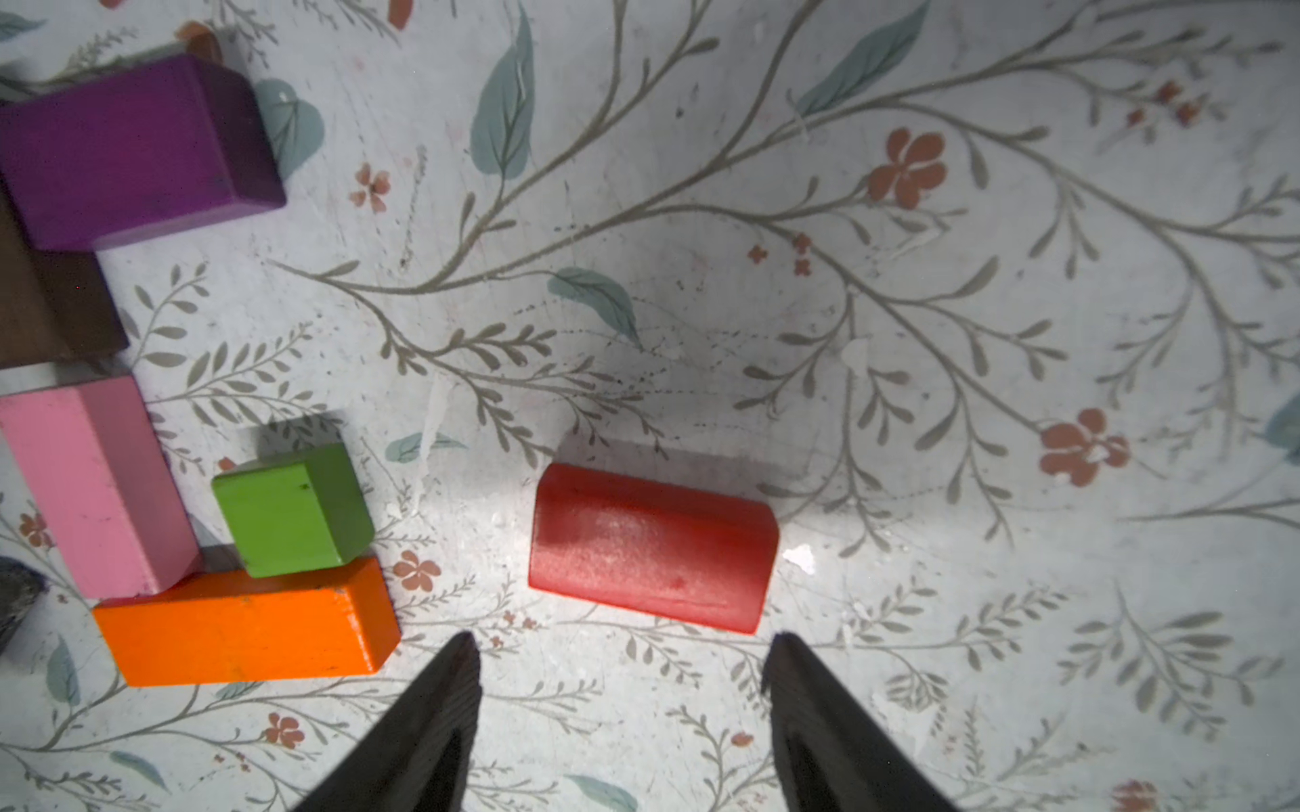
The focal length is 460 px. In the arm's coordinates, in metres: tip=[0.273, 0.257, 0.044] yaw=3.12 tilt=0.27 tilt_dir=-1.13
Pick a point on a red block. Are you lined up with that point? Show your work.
Red block: pixel (651, 547)
Where the gripper would land: (642, 595)
Gap right in the image ≈ 0.003 m
Gap up in the image ≈ 0.012 m
Image right, in the arm's axes = (cos(yaw), sin(yaw)) = (cos(3.12), sin(3.12)) = (-1.000, 0.022)
Image up, in the arm's axes = (-sin(yaw), cos(yaw)) = (-0.022, -1.000)
Move = gap right × image right + gap up × image up = 0.003 × (-1.000, 0.022) + 0.012 × (-0.022, -1.000) = (-0.003, -0.012) m
Goal = tip + move = (0.273, 0.257) + (-0.003, -0.012) = (0.270, 0.245) m
Distance to move = √((-0.003)² + (-0.012)²) = 0.012 m
Lined up (within 0.02 m)? 0.012 < 0.02, so yes
